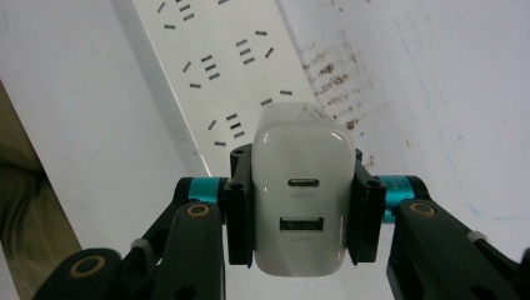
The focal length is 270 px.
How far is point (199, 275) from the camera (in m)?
0.05
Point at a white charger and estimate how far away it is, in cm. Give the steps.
Location: (303, 194)
Edge pixels: (254, 190), (350, 190)
Apparent size = 350 - 254 = 96 px
Real size: about 3.0 cm
Distance from the camera = focal length * real size / apparent size = 270 * 3.0 / 96 = 8.4 cm
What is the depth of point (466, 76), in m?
0.20
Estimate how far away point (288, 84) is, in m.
0.18
